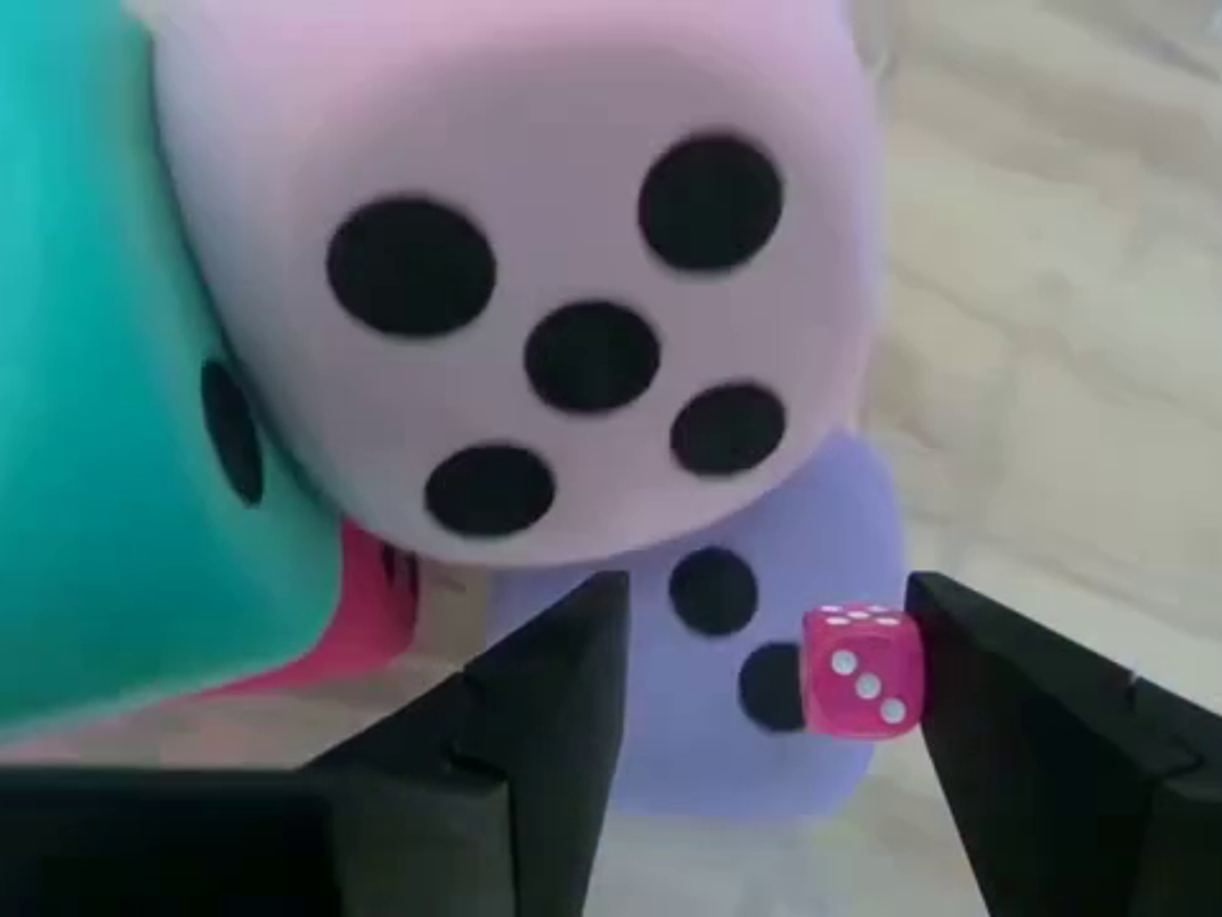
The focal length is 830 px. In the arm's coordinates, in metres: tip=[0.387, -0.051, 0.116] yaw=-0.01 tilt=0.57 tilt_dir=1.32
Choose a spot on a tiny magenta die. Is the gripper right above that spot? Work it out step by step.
Tiny magenta die: at (861, 668)
Going straight down, the gripper lands at: (712, 606)
Gap right in the picture ≈ 0.008 m
Gap up in the picture ≈ -0.008 m
Picture right, in the arm's axes = (cos(yaw), sin(yaw)) = (cos(-0.01), sin(-0.01)) = (1.000, -0.010)
Picture up, in the arm's axes = (-sin(yaw), cos(yaw)) = (0.010, 1.000)
Move = gap right * picture right + gap up * picture up = 0.008 * (1.000, -0.010) + (-0.008) * (0.010, 1.000) = (0.008, -0.008) m
New position = tip + move = (0.387, -0.051) + (0.008, -0.008) = (0.395, -0.059) m
Length of the move = sqrt(0.008^2 + (-0.008)^2) = 0.011 m
Lined up (within 0.02 m)? 0.011 < 0.02, so yes
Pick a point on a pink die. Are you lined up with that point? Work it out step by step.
Pink die: at (540, 284)
Going straight down, the gripper lands at: (712, 606)
Gap right in the picture ≈ -0.030 m
Gap up in the picture ≈ 0.034 m
Picture right, in the arm's axes = (cos(yaw), sin(yaw)) = (cos(-0.01), sin(-0.01)) = (1.000, -0.010)
Picture up, in the arm's axes = (-sin(yaw), cos(yaw)) = (0.010, 1.000)
Move = gap right * picture right + gap up * picture up = -0.030 * (1.000, -0.010) + 0.034 * (0.010, 1.000) = (-0.030, 0.034) m
New position = tip + move = (0.387, -0.051) + (-0.030, 0.034) = (0.357, -0.017) m
Length of the move = sqrt((-0.030)^2 + 0.034^2) = 0.045 m
Lined up (within 0.02 m)? 0.045 >= 0.02, so no
